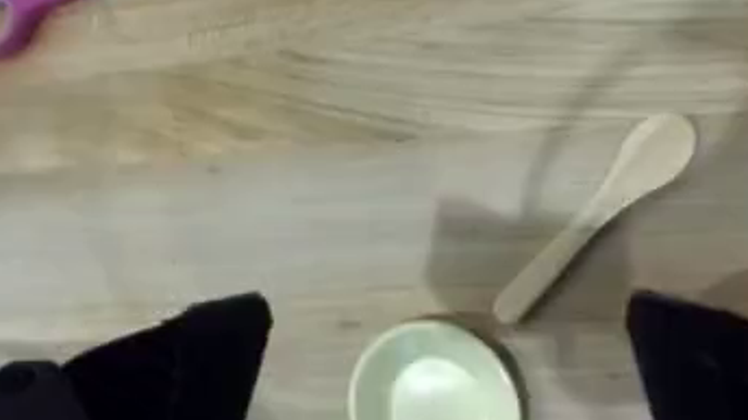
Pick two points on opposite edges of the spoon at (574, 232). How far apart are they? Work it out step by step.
Real size ≈ 11.1 cm
Edge pixels: (494, 313), (688, 119)
Size in the image = √((688 - 494)² + (313 - 119)²) = 274 px
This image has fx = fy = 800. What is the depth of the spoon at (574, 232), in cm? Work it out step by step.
Depth = focal length × real size / size in the image = 800 × 11.1 / 274 = 32.4 cm
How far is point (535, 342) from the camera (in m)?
0.339
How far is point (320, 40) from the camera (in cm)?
36.3
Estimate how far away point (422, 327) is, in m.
0.344
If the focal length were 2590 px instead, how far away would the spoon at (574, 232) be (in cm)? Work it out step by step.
Depth = focal length × real size / size in the image = 2590 × 11.1 / 274 = 104.9 cm
